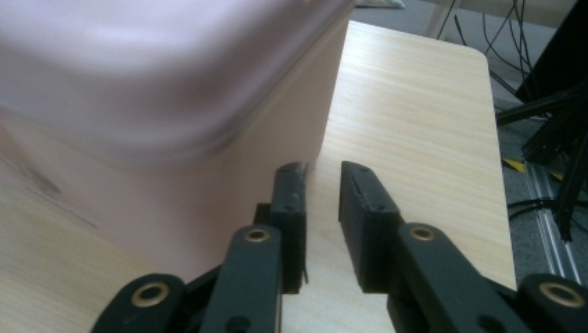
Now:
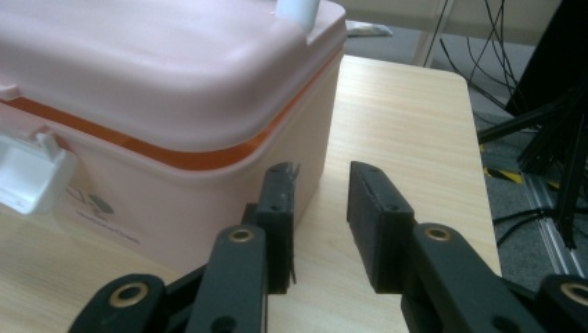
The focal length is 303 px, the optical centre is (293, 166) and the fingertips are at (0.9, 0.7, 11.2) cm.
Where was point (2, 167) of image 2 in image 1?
out of view
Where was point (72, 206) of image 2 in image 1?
[17, 179]
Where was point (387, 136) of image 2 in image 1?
[397, 115]
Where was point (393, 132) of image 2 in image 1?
[403, 111]
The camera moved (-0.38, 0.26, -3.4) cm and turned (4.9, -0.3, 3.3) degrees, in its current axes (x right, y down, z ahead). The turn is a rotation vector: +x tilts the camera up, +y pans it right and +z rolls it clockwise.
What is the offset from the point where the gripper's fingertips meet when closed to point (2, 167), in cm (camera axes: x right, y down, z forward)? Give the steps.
Match in image 1: out of view, so can't triangulate
Depth by eye ~ 13.7 cm
Right of the camera = (x - centre x) * depth / focal length = (2 - 293) * 13.7 / 303 = -13.2 cm
Down from the camera = (y - centre y) * depth / focal length = (167 - 166) * 13.7 / 303 = 0.0 cm
From the fingertips = (right, down, depth) - fingertips = (-13.2, 0.0, 13.7) - (0.9, 0.7, 11.2) = (-14.1, -0.7, 2.5) cm
Between the fingers? no
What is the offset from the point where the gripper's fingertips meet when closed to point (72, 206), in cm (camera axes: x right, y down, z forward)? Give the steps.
Match in image 1: (17, 179)
Lens distortion: small
Without the rotation = (17, 179) rotated by (-4.9, 0.3, -3.3) degrees = (19, 221)
Parallax in x = 19 - 72 = -53 px
Pixels from centre = 19 - 293 = -274 px
Depth = (focal length * move right - pixels from centre * move ahead) / parallax = (303 * (-0.38) - (-274) * (-3.4)) / (-53) = (-115.14 - 931.6) / (-53) = -1046.74 / (-53) = 19.7 cm
Right of the camera ~ -14.5 cm
Down from the camera ~ 2.6 cm
From the fingertips = (right, down, depth) - fingertips = (-14.5, 2.6, 19.7) - (0.9, 0.7, 11.2) = (-15.4, 1.9, 8.5) cm
Between the fingers? no
